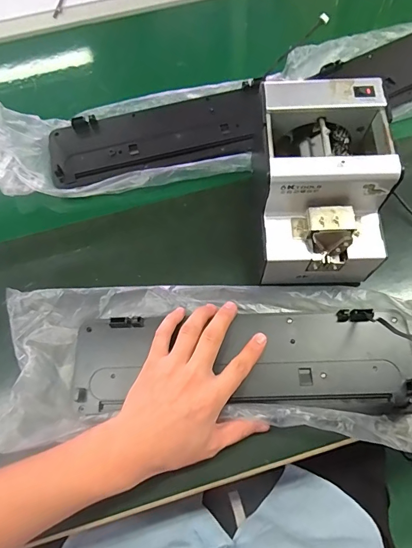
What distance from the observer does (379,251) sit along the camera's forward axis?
401 millimetres

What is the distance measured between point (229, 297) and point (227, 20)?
948 mm

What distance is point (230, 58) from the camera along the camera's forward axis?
115.7 cm

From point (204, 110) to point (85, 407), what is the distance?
1.383ft

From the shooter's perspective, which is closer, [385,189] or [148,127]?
[385,189]

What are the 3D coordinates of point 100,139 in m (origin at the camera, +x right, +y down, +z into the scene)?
(-0.150, -0.193, 0.549)

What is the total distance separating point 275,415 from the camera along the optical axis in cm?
39.6

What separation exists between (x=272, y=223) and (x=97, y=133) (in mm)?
310

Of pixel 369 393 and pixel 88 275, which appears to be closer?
pixel 369 393

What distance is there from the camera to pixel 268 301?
0.46 m

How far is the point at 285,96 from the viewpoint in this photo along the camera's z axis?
0.40 m

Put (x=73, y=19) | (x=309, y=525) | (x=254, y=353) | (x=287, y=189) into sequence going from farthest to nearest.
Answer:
(x=73, y=19), (x=309, y=525), (x=254, y=353), (x=287, y=189)

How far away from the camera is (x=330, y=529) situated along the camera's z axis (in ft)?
1.61

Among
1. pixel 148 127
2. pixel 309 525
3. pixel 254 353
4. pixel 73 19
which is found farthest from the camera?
pixel 73 19

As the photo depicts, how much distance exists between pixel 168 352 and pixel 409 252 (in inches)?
12.67

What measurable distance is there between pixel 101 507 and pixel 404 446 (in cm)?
29.1

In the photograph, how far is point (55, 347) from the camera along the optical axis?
444 millimetres

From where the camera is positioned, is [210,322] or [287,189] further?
[210,322]

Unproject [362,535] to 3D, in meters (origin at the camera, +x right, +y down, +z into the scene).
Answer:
(0.191, 0.319, 0.490)

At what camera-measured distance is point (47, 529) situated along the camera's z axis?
0.36m

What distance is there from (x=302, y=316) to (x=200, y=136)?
0.947 ft

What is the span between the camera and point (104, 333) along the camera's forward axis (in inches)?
17.42

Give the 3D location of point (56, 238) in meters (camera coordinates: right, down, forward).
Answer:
(-0.192, -0.046, 0.498)
